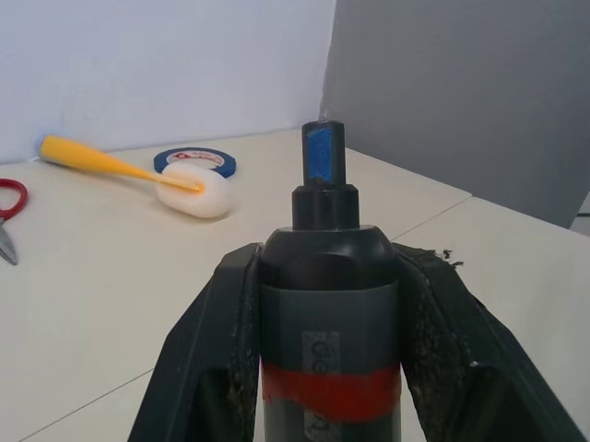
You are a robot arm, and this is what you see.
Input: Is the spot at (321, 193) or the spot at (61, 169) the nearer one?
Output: the spot at (321, 193)
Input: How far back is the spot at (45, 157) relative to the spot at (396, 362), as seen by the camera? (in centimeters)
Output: 38.6 centimetres
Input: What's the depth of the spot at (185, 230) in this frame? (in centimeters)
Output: 35.9 centimetres
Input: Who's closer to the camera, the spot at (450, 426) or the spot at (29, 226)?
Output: the spot at (450, 426)
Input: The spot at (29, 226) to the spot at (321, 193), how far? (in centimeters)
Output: 36.0 centimetres
